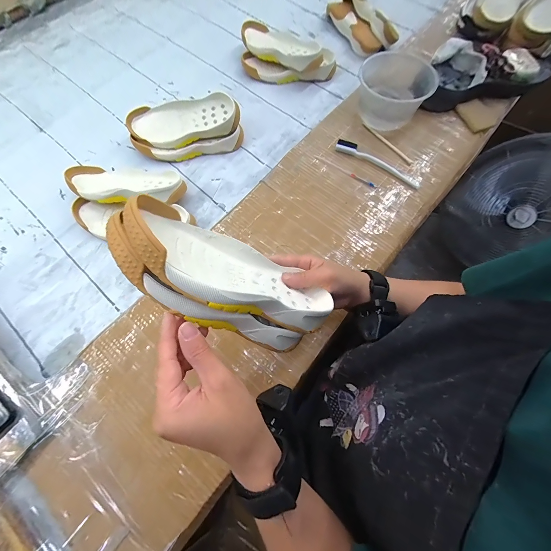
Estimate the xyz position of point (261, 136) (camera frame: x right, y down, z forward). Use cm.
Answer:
(-2.9, -29.7, 57.0)

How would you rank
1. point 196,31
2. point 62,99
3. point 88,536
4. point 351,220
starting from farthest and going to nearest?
1. point 196,31
2. point 62,99
3. point 351,220
4. point 88,536

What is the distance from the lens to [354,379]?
318 mm

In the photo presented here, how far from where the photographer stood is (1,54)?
2.174 feet

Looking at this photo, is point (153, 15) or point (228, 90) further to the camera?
point (153, 15)

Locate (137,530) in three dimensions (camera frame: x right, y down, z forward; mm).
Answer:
(-163, 301, 315)

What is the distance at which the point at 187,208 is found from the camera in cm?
51.2

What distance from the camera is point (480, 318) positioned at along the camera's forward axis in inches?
8.50

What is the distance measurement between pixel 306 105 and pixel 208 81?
9.50 inches

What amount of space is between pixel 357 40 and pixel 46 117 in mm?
746

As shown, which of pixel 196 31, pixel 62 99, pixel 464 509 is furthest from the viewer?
pixel 196 31

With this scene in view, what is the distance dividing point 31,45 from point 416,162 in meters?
0.973

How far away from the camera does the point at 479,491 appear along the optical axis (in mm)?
153

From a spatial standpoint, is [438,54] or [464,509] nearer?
[464,509]

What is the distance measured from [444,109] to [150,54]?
70.3cm

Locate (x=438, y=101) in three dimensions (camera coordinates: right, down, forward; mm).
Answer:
(324, -346, 530)

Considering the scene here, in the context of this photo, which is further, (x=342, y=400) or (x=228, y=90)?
(x=228, y=90)

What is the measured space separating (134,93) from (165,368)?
0.699 m

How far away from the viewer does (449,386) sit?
0.201m

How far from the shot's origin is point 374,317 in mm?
316

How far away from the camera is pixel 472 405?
7.14 inches

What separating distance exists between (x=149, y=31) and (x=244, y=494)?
1.002 m

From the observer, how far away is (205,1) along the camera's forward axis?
0.767m
